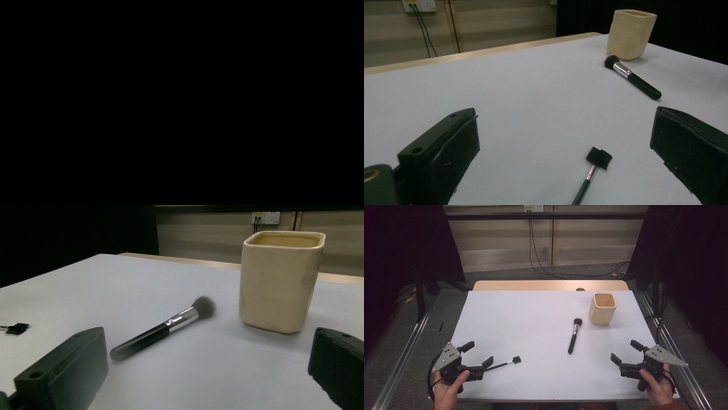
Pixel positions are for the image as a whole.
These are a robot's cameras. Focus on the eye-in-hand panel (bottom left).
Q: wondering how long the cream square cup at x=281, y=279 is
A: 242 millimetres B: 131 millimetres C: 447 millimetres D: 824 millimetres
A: B
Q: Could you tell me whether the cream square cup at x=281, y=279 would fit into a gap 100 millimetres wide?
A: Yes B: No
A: A
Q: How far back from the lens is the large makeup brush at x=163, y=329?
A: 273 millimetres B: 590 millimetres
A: A
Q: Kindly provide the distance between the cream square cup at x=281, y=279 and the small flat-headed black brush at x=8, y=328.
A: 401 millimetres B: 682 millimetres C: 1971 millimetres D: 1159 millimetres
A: A
